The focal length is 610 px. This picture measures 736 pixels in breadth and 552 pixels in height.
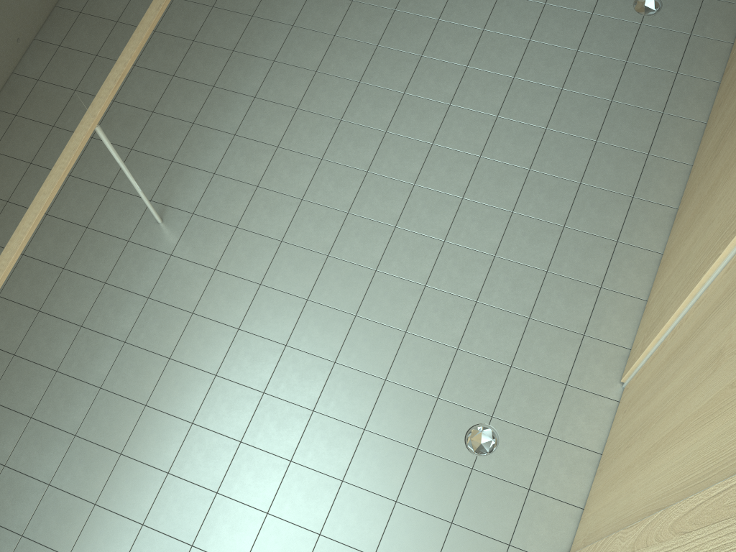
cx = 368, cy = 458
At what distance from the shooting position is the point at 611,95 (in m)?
3.90

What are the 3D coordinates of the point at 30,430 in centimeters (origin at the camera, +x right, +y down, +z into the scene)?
(-204, -17, 369)

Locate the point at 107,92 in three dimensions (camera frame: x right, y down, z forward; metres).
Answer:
(-1.36, -1.92, 3.20)

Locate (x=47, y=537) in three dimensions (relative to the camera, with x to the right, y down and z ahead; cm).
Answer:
(-184, 45, 350)

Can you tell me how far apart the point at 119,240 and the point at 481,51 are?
107 inches

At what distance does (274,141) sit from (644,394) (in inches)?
115

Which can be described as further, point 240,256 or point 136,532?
point 240,256

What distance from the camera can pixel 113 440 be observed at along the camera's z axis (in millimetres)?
3616

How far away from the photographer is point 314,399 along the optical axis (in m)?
3.56

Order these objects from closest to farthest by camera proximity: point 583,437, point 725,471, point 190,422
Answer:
point 725,471 < point 583,437 < point 190,422

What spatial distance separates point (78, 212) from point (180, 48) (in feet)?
4.72

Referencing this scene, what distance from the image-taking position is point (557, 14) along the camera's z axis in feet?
13.5

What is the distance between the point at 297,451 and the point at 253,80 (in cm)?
269

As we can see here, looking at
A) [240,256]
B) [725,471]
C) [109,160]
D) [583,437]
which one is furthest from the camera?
[109,160]

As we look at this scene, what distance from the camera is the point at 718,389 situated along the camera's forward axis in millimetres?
1797

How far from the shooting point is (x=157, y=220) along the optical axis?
13.0 ft

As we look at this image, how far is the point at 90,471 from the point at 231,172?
215cm

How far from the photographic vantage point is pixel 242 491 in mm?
3456

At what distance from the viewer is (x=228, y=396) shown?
3.62 m

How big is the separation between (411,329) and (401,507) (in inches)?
42.1

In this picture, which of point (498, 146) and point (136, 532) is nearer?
point (136, 532)

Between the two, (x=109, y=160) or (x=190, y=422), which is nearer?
(x=190, y=422)

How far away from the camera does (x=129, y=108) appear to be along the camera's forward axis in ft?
14.0
